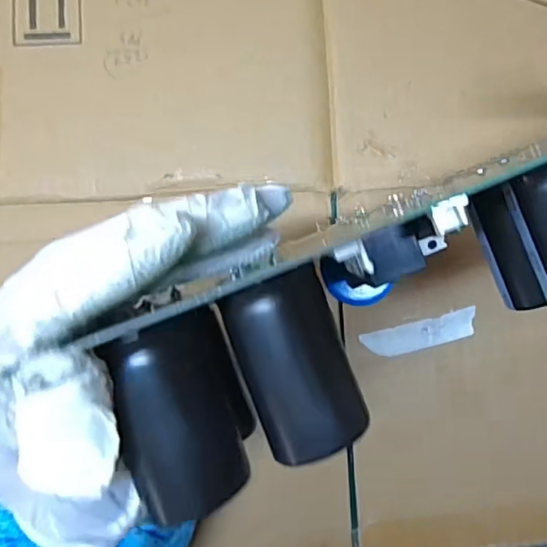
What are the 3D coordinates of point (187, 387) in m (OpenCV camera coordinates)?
(-0.022, 0.030, 0.162)

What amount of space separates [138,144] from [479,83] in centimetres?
19.8

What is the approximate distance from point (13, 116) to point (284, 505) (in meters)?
0.25

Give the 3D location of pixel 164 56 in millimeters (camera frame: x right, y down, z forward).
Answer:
(-59, -122, 313)

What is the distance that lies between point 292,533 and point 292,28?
0.28 m

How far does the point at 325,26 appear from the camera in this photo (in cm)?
31.4

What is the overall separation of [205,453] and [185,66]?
22.4 centimetres

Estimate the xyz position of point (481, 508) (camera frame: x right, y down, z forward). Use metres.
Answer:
(0.115, 0.127, 0.307)

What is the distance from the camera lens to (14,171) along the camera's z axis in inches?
12.47

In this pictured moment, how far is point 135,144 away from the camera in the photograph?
1.022ft

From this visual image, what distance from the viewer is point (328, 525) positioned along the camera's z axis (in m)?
0.31

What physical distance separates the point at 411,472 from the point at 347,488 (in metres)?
0.04

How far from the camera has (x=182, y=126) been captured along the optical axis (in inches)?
12.27

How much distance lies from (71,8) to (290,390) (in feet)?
0.87

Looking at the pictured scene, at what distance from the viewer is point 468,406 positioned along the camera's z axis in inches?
12.04

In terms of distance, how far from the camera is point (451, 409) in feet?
1.00

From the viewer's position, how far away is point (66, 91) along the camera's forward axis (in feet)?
1.03

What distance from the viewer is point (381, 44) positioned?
0.31 metres
